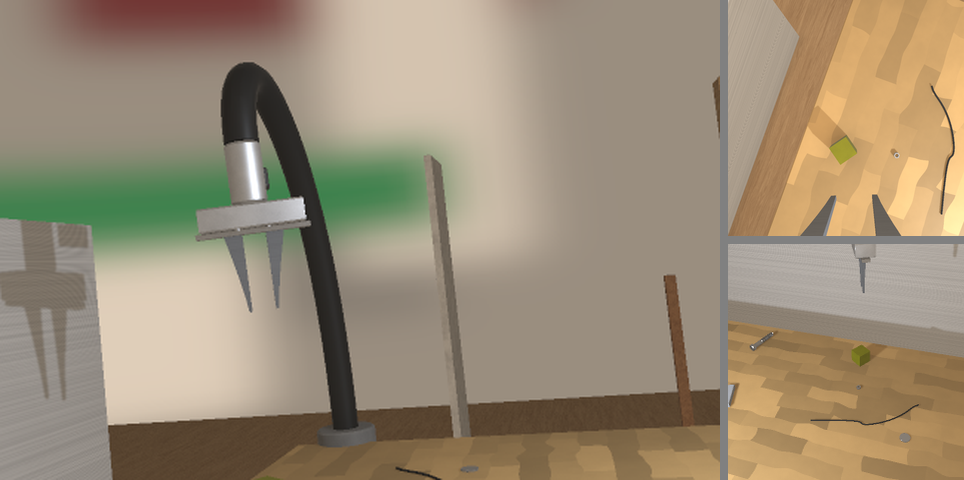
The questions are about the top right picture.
(1) Let me know the depth of the nut @ (898, 155).
[A] 52.5 centimeters
[B] 35.4 centimeters
Solution: B
(2) From where this photo was taken, how far away is the block @ (843, 149)?
[A] 32.8 centimeters
[B] 49.2 centimeters
[C] 21.9 centimeters
Solution: A
(3) Distance of the nut @ (898, 155) relative to the block @ (843, 149)?
[A] 5.7 centimeters
[B] 10.6 centimeters
Solution: B
(4) The point at (892, 219) or the point at (805, 92), which one's closer?
[A] the point at (805, 92)
[B] the point at (892, 219)
Solution: B
(5) How distant is the point at (892, 219) from the point at (731, 49)?
[A] 124.5 centimeters
[B] 63.3 centimeters
Solution: B
(6) Work out whether the point at (786, 6) or the point at (740, 86) is the more distant one.
[A] the point at (740, 86)
[B] the point at (786, 6)
Solution: B
(7) Check whether the distance from the camera to the point at (883, 163) is below 22 centimeters.
[A] Yes
[B] No
Solution: B
(8) Is the point at (772, 158) nearer to the point the photo was taken from than the point at (731, 49)?
[A] Yes
[B] No
Solution: B
